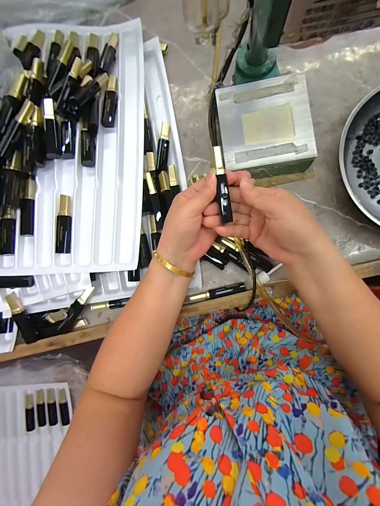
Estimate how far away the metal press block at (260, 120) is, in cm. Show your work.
Edge pixels: (258, 80), (273, 177)
Real size ≈ 14.5 cm
Apparent size = √((273 - 258)² + (177 - 80)²) = 98 px
Focal length ≈ 220 px
Depth = focal length · real size / apparent size = 220 · 14.5 / 98 = 32.6 cm
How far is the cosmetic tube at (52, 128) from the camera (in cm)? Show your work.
Edge pixels: (48, 97), (53, 159)
Real size ≈ 9.0 cm
Apparent size = √((53 - 48)² + (159 - 97)²) = 62 px
Depth = focal length · real size / apparent size = 220 · 9.0 / 62 = 31.9 cm
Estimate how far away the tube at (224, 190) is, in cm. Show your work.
Edge pixels: (215, 146), (227, 224)
Real size ≈ 8.7 cm
Apparent size = √((227 - 215)² + (224 - 146)²) = 79 px
Depth = focal length · real size / apparent size = 220 · 8.7 / 79 = 24.2 cm
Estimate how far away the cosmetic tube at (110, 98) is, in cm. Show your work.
Edge pixels: (113, 75), (107, 127)
Real size ≈ 8.2 cm
Apparent size = √((113 - 107)² + (127 - 75)²) = 52 px
Depth = focal length · real size / apparent size = 220 · 8.2 / 52 = 34.7 cm
